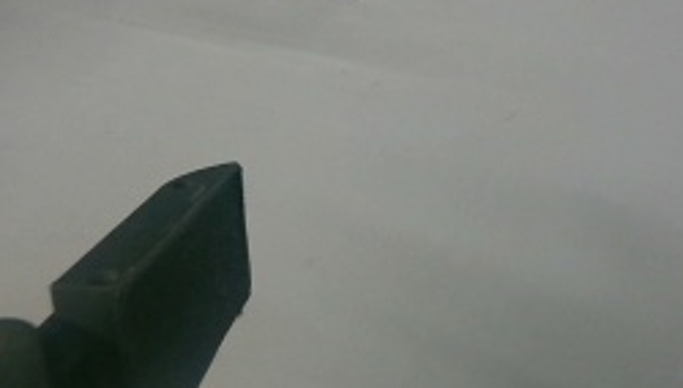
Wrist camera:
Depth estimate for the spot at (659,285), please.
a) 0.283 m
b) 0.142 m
b)

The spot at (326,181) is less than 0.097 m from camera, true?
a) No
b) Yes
a)

